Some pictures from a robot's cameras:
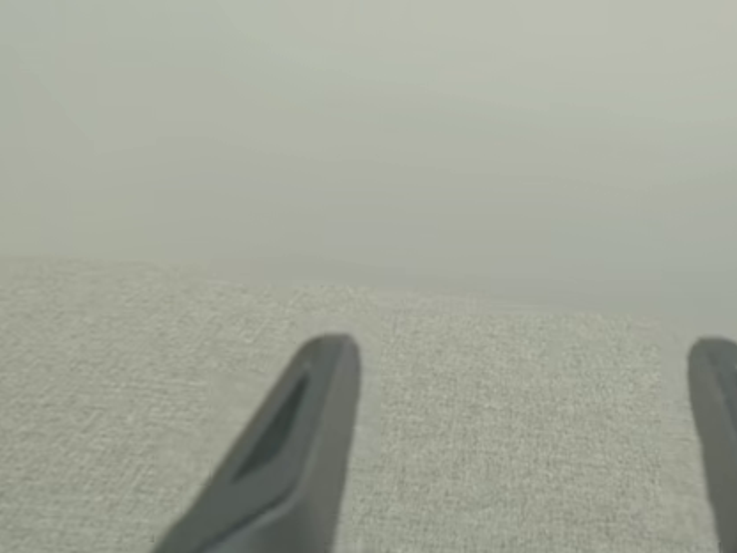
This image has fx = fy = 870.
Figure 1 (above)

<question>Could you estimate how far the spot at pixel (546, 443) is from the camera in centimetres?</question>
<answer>31.3 cm</answer>
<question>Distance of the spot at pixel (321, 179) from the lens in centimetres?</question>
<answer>73.9 cm</answer>
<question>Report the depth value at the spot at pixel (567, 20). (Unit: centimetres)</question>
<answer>63.2 cm</answer>
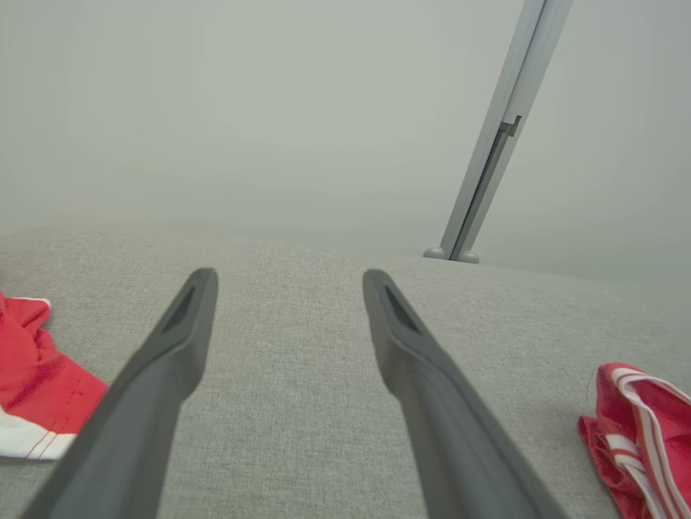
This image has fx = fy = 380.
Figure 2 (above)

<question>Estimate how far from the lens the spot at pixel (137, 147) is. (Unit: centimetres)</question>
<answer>65.7 cm</answer>
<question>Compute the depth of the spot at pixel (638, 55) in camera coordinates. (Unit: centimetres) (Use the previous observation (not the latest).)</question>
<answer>62.9 cm</answer>
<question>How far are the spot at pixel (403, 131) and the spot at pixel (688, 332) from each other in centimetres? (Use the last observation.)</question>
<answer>46.3 cm</answer>
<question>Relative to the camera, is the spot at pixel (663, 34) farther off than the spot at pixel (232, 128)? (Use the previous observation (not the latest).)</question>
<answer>nope</answer>
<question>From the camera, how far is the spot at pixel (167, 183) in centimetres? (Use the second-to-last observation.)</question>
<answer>77.5 cm</answer>
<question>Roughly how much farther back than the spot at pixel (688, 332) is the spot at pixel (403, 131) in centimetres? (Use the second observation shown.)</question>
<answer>25.3 cm</answer>
